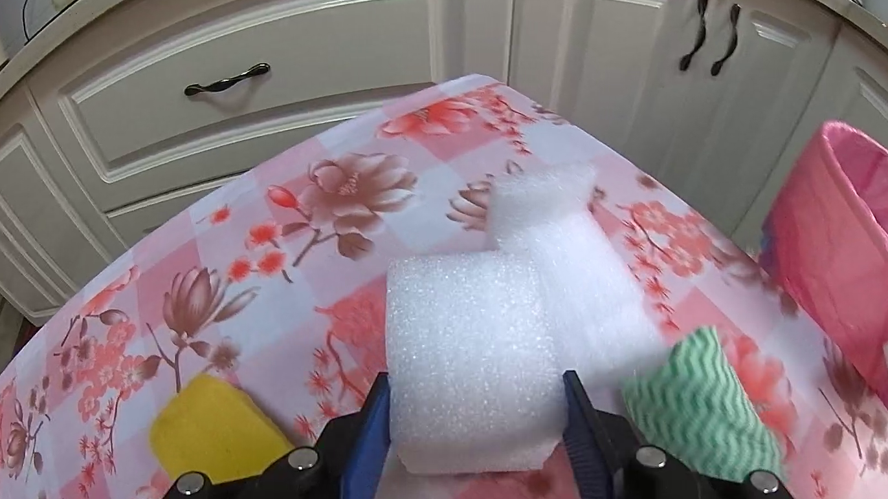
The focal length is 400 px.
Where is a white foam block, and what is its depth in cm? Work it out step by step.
Pixel: (477, 397)
Edge pixels: (388, 367), (555, 358)
Apparent span = sqrt((555 - 388)^2 + (367 - 358)^2) = 167 px
Real span ≈ 4.9 cm
Distance = focal length * real span / apparent span = 400 * 4.9 / 167 = 11.7 cm
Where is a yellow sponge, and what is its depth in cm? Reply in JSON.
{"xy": [211, 429], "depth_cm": 12.4}
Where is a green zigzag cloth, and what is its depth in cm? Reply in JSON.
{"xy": [693, 408], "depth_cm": 12.7}
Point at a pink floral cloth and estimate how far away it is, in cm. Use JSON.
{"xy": [261, 289], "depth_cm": 19.9}
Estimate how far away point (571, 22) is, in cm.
41.3
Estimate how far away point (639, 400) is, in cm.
14.5
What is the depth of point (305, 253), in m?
0.213
